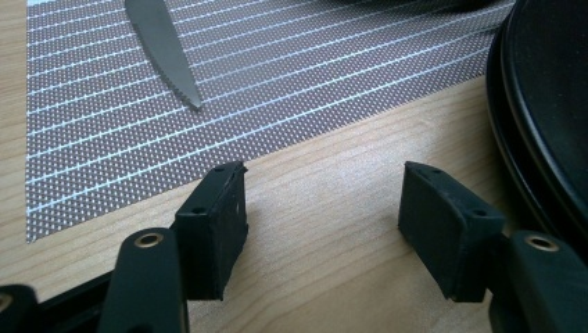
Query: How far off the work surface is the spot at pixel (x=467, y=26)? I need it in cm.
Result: Around 0.0 centimetres.
